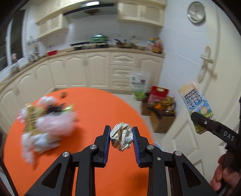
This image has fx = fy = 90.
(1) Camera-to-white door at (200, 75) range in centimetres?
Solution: 42.4 cm
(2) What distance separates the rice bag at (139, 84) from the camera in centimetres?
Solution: 152.1 cm
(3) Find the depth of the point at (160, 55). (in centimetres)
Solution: 125.5 cm
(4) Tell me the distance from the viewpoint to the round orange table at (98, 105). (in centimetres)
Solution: 35.0 cm
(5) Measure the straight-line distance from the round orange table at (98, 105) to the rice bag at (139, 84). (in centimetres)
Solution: 128.0 cm
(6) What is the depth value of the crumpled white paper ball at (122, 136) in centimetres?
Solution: 10.3 cm
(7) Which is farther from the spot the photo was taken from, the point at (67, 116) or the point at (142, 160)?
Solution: the point at (67, 116)
